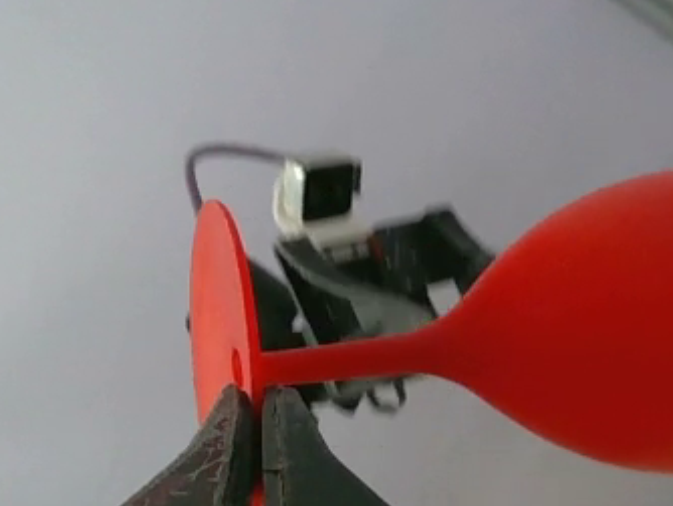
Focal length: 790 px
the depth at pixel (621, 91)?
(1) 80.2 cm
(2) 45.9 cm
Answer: (1)
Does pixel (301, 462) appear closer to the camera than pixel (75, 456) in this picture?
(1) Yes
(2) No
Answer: (1)
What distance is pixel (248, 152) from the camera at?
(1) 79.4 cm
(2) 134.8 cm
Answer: (1)
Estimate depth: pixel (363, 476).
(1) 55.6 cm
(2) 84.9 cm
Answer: (2)
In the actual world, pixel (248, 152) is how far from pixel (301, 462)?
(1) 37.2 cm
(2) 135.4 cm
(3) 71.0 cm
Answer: (3)
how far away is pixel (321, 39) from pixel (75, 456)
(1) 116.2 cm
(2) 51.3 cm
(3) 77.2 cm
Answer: (2)
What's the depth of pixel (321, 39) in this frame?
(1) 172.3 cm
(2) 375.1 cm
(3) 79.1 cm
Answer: (3)
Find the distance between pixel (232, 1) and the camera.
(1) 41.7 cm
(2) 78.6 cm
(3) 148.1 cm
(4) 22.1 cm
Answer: (2)
